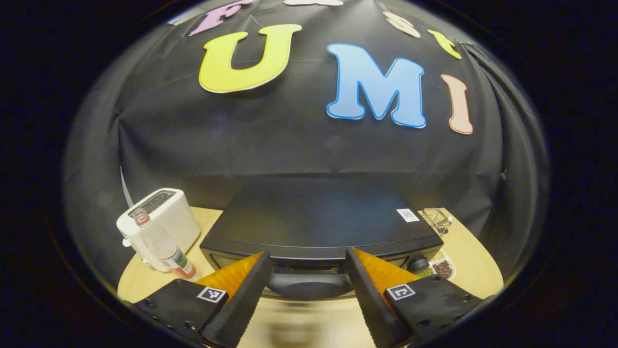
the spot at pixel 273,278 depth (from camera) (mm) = 137
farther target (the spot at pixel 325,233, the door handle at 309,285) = spot at pixel 325,233
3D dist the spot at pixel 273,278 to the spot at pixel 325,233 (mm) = 94
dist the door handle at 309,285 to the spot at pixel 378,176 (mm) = 441
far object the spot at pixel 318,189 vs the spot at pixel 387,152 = spot at pixel 387,152
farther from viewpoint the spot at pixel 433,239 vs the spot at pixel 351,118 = spot at pixel 351,118
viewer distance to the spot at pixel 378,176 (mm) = 491
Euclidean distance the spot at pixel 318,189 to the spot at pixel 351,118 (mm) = 260
